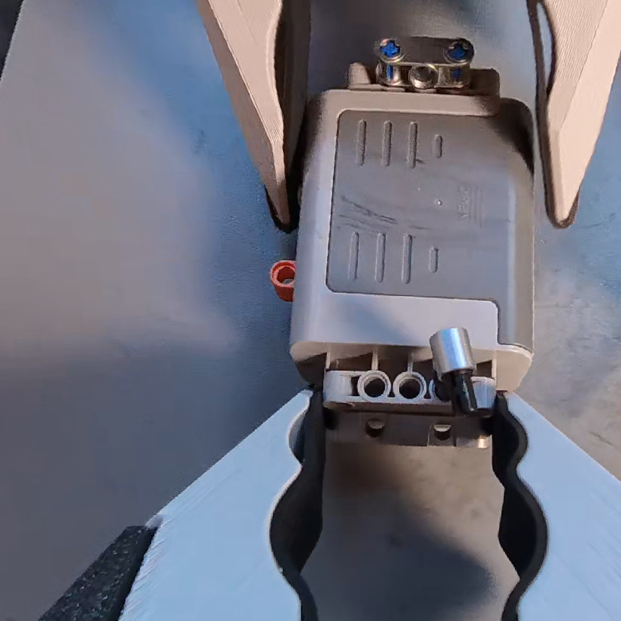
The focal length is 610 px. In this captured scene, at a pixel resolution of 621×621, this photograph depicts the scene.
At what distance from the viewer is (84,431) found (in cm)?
17.0

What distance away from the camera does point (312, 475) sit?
11.0 cm

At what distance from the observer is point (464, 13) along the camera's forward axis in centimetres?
21.1

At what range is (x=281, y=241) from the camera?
18.6 centimetres

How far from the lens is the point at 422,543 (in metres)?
0.143

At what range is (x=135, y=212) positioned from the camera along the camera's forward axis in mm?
196

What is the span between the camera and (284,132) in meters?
0.160

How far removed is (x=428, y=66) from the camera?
16.1 centimetres

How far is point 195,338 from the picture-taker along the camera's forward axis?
0.177m
